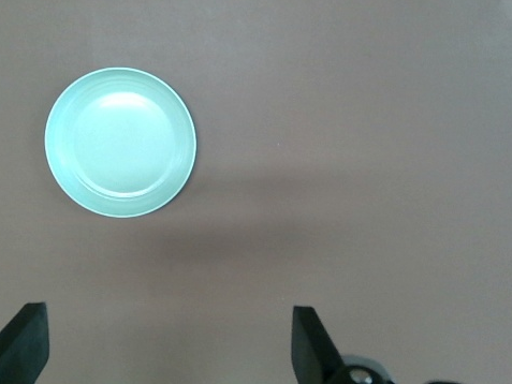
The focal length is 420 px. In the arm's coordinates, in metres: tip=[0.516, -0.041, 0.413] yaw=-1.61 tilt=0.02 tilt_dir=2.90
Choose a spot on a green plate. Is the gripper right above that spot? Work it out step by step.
Green plate: at (120, 144)
Where the gripper would land: (191, 169)
Error right in the image ≈ -0.096 m
Error up in the image ≈ 0.033 m
Image right, in the arm's axes = (cos(yaw), sin(yaw)) = (cos(-1.61), sin(-1.61)) = (-0.039, -0.999)
Image up, in the arm's axes = (-sin(yaw), cos(yaw)) = (0.999, -0.039)
Move = error right * image right + error up * image up = -0.096 * (-0.039, -0.999) + 0.033 * (0.999, -0.039) = (0.037, 0.095) m
Goal = tip + move = (0.516, -0.041) + (0.037, 0.095) = (0.553, 0.054) m
Length of the move = sqrt(0.037^2 + 0.095^2) = 0.102 m
Lined up (within 0.02 m)? 0.102 >= 0.02, so no
